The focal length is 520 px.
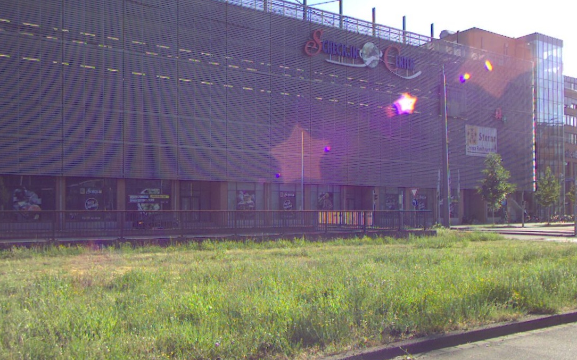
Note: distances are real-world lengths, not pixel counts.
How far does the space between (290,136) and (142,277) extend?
160 feet

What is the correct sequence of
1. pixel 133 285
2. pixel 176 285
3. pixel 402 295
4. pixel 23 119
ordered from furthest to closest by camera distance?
pixel 23 119, pixel 176 285, pixel 133 285, pixel 402 295

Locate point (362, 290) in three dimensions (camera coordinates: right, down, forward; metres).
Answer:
(1.03, 1.52, 7.62)

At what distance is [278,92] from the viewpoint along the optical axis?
5622cm

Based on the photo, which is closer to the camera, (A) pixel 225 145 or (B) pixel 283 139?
(A) pixel 225 145

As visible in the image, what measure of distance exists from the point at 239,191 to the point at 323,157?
11.7m

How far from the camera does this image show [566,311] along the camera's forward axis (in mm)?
8055

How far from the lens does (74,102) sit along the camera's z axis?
1702 inches

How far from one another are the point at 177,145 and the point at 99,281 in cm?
4048

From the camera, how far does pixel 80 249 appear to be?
1636 centimetres

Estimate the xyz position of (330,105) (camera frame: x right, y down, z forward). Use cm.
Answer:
(461, -814, 6088)

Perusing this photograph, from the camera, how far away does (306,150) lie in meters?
58.2

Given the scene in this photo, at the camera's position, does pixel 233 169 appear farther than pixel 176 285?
Yes

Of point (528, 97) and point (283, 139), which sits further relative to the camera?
point (528, 97)

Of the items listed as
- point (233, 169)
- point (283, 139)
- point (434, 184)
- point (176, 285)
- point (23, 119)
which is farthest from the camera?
point (434, 184)

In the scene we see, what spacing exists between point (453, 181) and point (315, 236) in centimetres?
5508

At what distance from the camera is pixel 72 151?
4275 cm

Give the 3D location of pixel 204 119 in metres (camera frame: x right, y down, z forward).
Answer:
(-8.36, -5.66, 50.97)

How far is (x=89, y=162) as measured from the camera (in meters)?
44.0

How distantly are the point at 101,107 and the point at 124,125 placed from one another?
2.51m

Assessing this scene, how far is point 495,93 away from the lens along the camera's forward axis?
83.7 meters

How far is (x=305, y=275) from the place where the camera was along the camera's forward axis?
9.84 metres

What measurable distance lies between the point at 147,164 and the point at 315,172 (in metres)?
19.9
